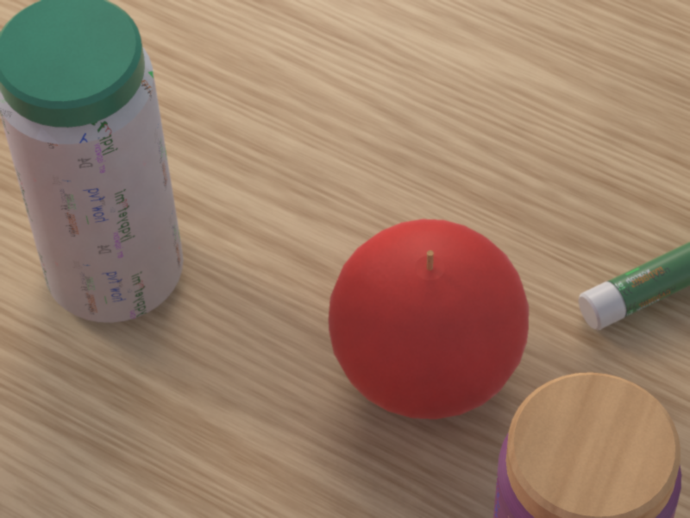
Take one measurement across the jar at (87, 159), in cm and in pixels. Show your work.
Real size ≈ 5.9 cm
Edge pixels: (15, 171), (165, 147)
Size in the image = √((165 − 15)² + (171 − 147)²) = 152 px
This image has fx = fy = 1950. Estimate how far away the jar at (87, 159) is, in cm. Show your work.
Distance from the camera = focal length × real size ÷ size in the image = 1950 × 5.9 ÷ 152 = 75.7 cm
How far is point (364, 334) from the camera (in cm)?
75.5
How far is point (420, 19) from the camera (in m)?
0.923
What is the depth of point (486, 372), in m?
0.757
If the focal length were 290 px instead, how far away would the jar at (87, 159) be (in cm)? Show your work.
Distance from the camera = focal length × real size ÷ size in the image = 290 × 5.9 ÷ 152 = 11.3 cm
